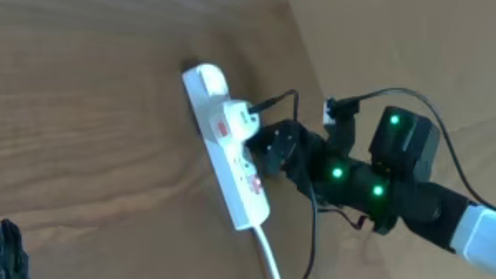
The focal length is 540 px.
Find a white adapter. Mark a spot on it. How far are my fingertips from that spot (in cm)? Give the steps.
Where the fingertips would meet: at (282, 266), depth ≈ 9.5 cm
White adapter: at (229, 125), depth ≈ 63.1 cm
Ahead = object depth - fingertip depth = 63.1 - 9.5 = 53.6 cm
Right of the fingertips ≈ -6.7 cm
Down from the fingertips ≈ 2.5 cm
Straight-line distance = sqrt(ahead^2 + right^2 + down^2) = sqrt(53.6^2 + (-6.7)^2 + 2.5^2) = 54.1 cm
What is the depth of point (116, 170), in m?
0.514
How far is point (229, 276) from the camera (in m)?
0.603
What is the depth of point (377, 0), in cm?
99.4
